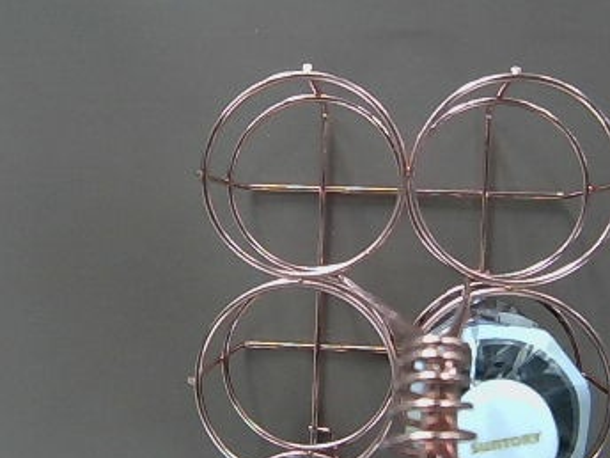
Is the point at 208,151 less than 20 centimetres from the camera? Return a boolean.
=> false
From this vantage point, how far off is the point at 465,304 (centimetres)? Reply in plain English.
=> From where the picture was taken, the point at 465,304 is about 33.0 centimetres away.
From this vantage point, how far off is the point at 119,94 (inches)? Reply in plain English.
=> From where the picture was taken, the point at 119,94 is about 18.5 inches away.
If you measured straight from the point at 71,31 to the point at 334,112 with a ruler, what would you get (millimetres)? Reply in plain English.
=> The distance separating the point at 71,31 and the point at 334,112 is roughly 158 millimetres.
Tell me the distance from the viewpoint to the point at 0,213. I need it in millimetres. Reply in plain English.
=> From where the picture was taken, the point at 0,213 is about 476 millimetres away.
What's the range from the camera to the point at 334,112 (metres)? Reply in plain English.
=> From where the picture was taken, the point at 334,112 is about 0.459 metres away.
